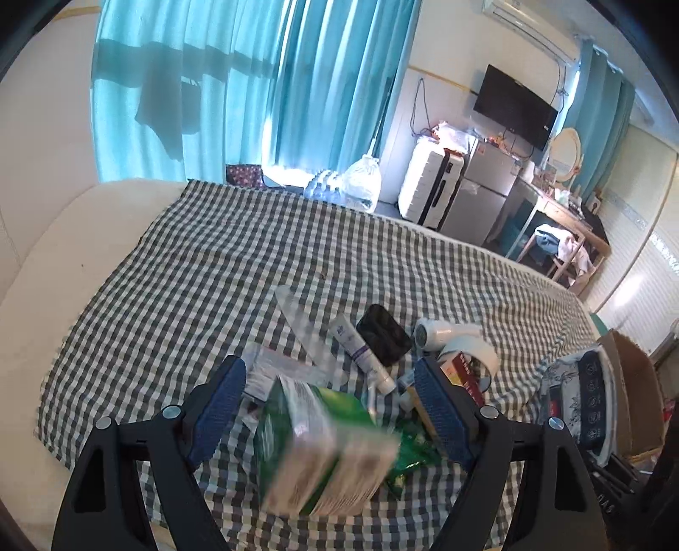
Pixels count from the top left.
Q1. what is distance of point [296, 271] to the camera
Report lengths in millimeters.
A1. That's 400 mm.

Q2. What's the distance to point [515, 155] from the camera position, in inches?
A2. 59.6 in or so.

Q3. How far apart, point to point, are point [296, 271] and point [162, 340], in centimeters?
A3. Just about 22.2 cm.

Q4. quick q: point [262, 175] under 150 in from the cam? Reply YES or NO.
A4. YES

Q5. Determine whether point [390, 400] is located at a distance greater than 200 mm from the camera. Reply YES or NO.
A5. YES

